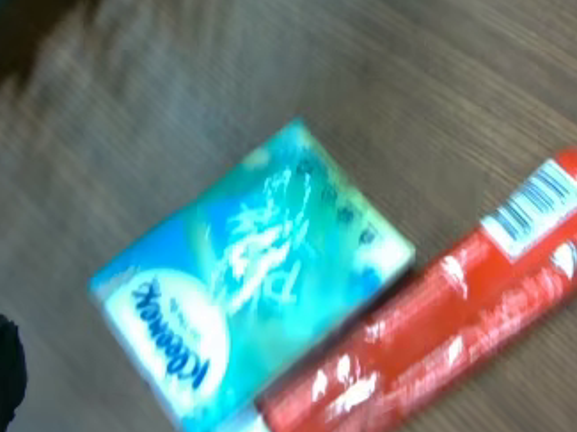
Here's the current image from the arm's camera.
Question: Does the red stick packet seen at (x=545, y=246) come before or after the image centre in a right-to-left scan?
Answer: Before

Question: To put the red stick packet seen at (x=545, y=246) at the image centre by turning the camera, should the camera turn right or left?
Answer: Right

